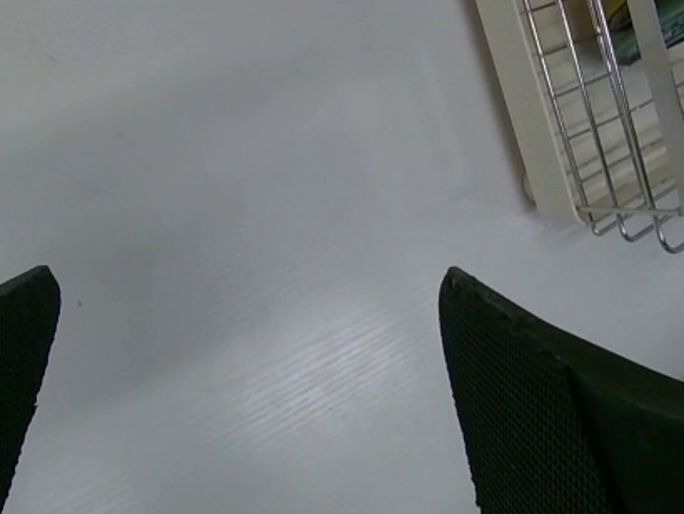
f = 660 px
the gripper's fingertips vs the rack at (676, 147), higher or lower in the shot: Lower.
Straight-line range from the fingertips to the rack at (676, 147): 12.9 in.
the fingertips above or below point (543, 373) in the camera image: Above.
